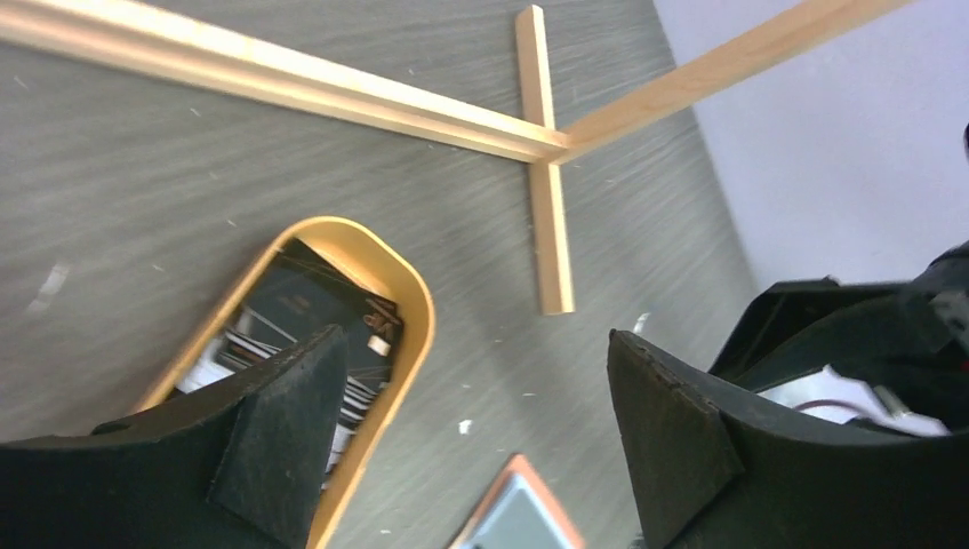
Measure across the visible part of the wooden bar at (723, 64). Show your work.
Real span ≈ 2.4 cm
Endpoints: (716, 48), (732, 84)
Apparent span = sqrt((732 - 716)^2 + (84 - 48)^2) = 39 px
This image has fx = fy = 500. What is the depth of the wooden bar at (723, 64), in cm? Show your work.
Depth = focal length * real span / apparent span = 500 * 2.4 / 39 = 30.8 cm
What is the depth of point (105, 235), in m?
0.233
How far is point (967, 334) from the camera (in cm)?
17.7
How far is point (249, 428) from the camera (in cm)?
8.7
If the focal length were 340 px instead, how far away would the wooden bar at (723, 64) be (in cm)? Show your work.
Depth = focal length * real span / apparent span = 340 * 2.4 / 39 = 20.9 cm
